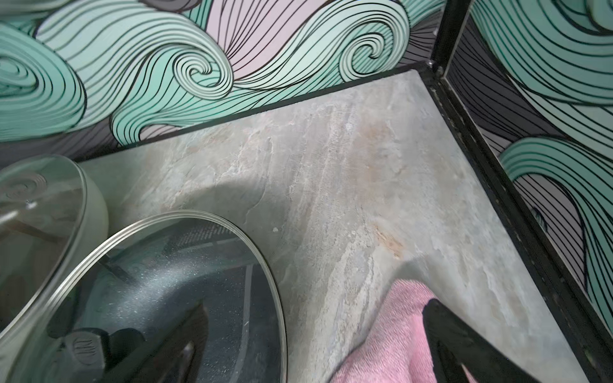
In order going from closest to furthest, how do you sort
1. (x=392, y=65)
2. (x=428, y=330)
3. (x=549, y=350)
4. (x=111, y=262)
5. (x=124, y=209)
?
(x=428, y=330) → (x=549, y=350) → (x=111, y=262) → (x=124, y=209) → (x=392, y=65)

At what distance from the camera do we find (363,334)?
0.264 m

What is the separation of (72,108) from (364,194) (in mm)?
614

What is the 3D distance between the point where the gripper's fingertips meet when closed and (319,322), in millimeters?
213

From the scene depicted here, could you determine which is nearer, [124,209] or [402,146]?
[402,146]

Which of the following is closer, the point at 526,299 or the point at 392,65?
the point at 526,299

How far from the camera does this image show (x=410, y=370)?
21.5 cm

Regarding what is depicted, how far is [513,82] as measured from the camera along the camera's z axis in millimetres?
313

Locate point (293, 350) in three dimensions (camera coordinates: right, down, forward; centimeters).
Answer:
(-2.3, 18.8, 26.9)

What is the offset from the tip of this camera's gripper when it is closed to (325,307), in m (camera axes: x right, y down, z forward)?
(0.017, 0.094, 0.189)

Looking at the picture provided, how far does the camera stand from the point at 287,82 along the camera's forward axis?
0.468 metres

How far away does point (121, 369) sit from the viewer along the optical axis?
0.063 m

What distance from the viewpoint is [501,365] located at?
0.060 meters

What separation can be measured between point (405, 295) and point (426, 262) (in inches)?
2.54

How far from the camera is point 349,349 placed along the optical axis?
260mm

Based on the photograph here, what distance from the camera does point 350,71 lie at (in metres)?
0.466

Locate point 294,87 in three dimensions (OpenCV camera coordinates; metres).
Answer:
(-0.038, -0.212, 0.479)

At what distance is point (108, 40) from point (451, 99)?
24.75 inches

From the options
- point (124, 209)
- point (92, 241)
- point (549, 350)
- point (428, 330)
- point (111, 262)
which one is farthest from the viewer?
point (124, 209)

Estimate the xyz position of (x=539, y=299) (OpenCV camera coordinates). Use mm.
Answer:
(265, 120, 251)

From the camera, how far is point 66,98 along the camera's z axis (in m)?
0.429

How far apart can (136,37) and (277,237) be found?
0.397 m

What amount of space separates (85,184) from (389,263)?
1.530ft

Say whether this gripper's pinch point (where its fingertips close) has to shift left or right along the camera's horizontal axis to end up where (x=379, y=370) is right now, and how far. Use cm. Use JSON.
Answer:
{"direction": "right", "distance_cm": 6.3}

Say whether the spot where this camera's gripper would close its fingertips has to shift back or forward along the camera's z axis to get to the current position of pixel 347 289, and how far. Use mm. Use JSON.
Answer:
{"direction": "forward", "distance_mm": 193}

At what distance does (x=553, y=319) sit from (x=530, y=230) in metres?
0.112
